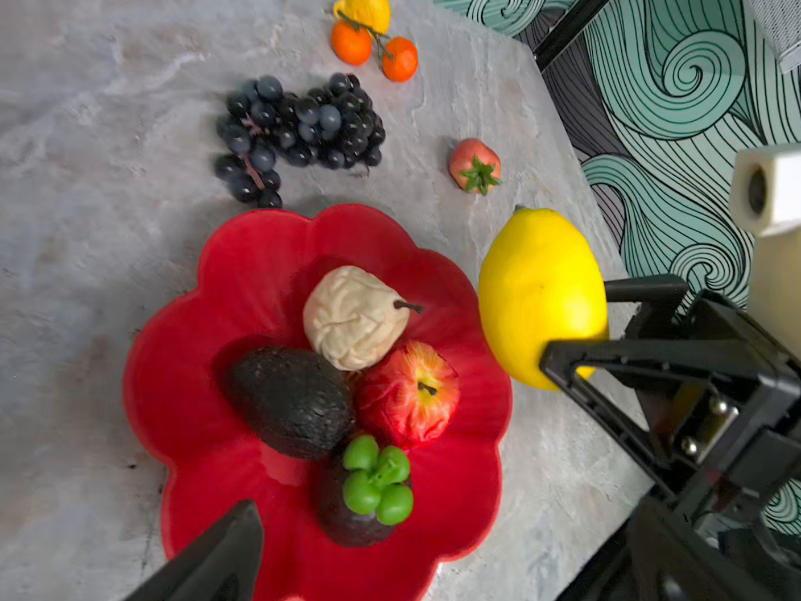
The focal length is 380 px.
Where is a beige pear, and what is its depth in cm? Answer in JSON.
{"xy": [350, 316], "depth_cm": 24.7}
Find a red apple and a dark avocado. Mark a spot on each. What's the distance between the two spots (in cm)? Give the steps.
Red apple: pixel (409, 392), depth ≈ 25.1 cm
Dark avocado: pixel (290, 402), depth ≈ 22.1 cm
Offset in the image plane ≈ 6.6 cm
Depth offset = 25.1 - 22.1 = 3.0 cm
Straight-line distance = sqrt(offset in the image plane^2 + depth offset^2) = sqrt(6.6^2 + 3.0^2) = 7.2 cm
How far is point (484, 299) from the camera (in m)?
0.18
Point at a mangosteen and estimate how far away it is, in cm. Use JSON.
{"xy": [362, 500], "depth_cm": 21.8}
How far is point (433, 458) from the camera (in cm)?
30.4
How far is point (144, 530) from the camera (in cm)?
20.6
